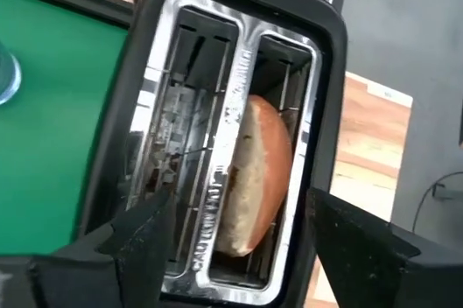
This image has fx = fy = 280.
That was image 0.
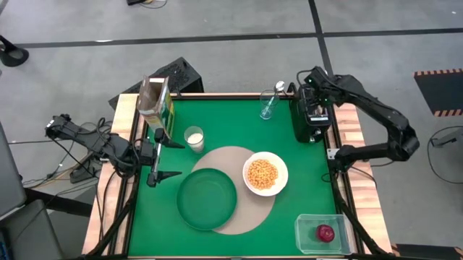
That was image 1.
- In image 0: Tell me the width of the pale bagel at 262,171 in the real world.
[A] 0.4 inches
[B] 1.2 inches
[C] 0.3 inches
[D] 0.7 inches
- B
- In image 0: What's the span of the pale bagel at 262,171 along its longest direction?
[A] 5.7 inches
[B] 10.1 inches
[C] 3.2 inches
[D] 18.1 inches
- C
